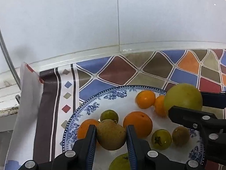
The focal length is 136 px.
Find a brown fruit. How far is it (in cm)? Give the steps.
Location: (110, 137)
Edges: (110, 119), (112, 150)
Size in pixels = √((112 - 110)² + (150 - 119)²) = 31 px
True size ≈ 2.7 cm
Depth = focal length · true size / size in pixels = 136 · 2.7 / 31 = 11.8 cm
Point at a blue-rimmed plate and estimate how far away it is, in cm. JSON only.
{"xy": [90, 108], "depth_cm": 23.2}
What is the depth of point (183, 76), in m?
0.309
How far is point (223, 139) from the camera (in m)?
0.061
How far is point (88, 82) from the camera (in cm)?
30.7
